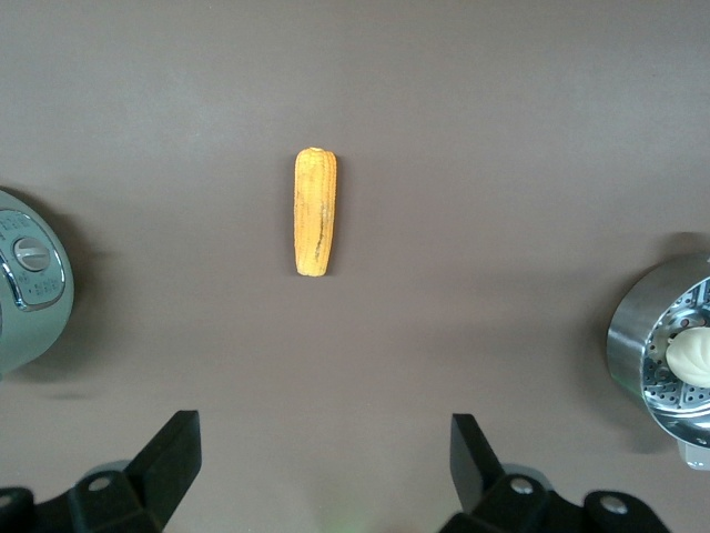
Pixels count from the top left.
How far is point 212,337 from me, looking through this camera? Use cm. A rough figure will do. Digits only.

59

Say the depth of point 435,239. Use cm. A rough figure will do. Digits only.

56

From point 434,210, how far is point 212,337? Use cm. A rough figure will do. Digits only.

35

